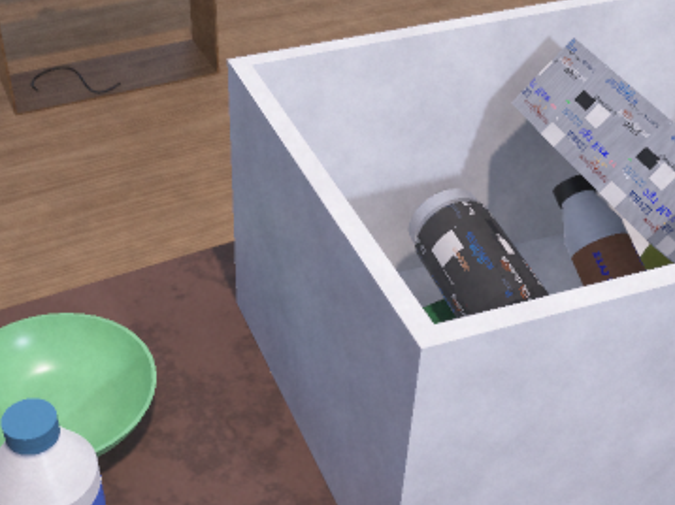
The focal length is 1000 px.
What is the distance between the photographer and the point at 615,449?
0.595m

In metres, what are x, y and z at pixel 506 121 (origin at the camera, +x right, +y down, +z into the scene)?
(0.131, -0.101, 0.801)

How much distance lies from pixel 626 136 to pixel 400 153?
0.565 ft

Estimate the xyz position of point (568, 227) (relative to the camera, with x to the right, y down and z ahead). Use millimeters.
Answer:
(172, -18, 767)

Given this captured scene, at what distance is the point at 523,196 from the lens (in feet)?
2.820

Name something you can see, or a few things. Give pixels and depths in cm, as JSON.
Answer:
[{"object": "jar", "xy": [470, 255], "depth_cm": 72.9}, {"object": "box", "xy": [642, 159], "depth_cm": 66.5}, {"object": "bowl", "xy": [57, 370], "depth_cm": 74.4}]

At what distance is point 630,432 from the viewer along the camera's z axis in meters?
0.589

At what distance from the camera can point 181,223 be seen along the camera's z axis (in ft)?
7.210

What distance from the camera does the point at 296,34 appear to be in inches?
114.60

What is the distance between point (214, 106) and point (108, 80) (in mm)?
315

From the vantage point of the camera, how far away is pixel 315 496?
0.671 m

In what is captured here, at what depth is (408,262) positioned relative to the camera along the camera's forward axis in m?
0.854

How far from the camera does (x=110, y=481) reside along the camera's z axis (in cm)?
67.3
